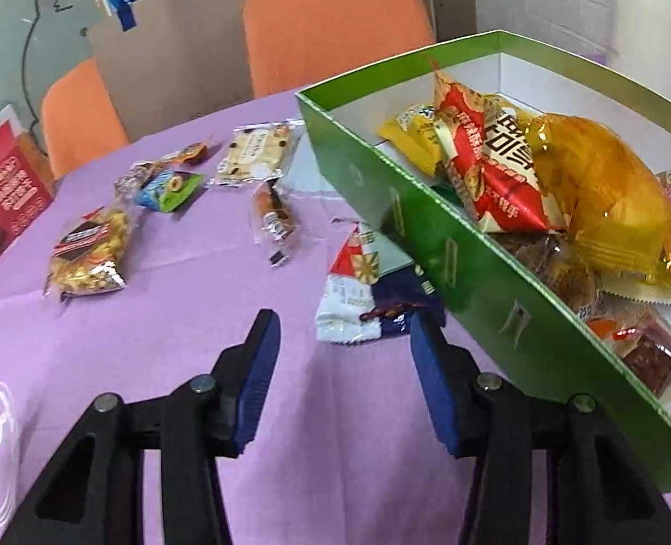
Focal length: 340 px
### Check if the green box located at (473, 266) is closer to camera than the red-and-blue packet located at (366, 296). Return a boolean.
True

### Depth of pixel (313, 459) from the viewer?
13.1 centimetres.

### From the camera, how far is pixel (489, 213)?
12.7 centimetres.

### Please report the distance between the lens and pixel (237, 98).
67.8 centimetres.

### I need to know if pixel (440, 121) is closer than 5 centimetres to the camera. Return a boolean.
False

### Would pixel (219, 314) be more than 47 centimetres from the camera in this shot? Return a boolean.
False

